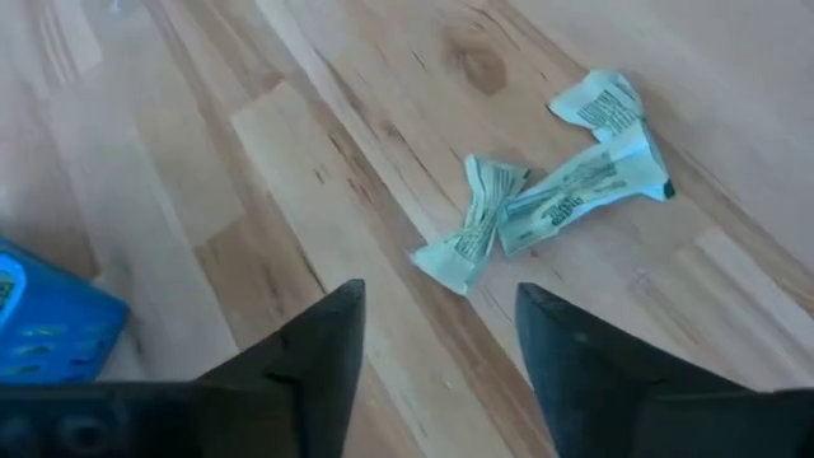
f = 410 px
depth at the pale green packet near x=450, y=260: 16 cm
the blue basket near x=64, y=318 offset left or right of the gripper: Left 14 cm
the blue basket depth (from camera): 15 cm
